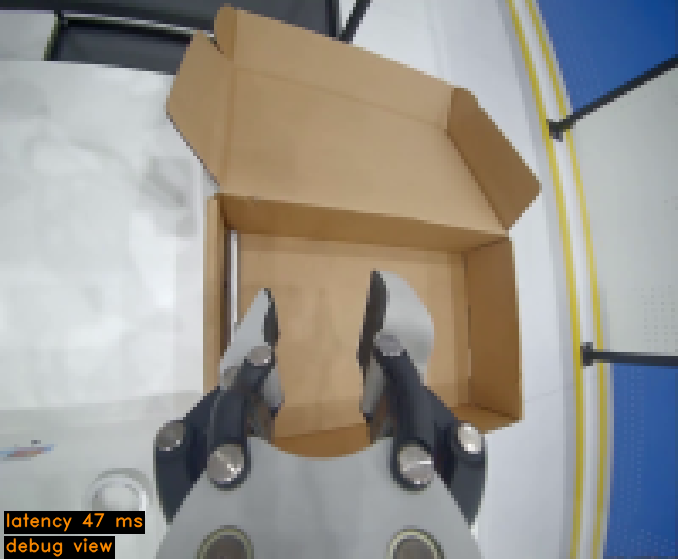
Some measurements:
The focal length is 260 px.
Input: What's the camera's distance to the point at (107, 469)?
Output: The point at (107, 469) appears at a camera distance of 0.200 m.
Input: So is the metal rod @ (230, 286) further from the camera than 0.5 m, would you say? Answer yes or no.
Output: No.
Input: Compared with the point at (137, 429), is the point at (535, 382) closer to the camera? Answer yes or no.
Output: No.
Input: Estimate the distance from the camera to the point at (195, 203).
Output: The point at (195, 203) sits 0.245 m from the camera.
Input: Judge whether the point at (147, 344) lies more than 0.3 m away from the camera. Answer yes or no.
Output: No.
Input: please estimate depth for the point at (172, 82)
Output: The picture puts the point at (172, 82) at a depth of 0.243 m.
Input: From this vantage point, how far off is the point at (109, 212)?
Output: The estimated depth of the point at (109, 212) from the camera is 0.217 m.
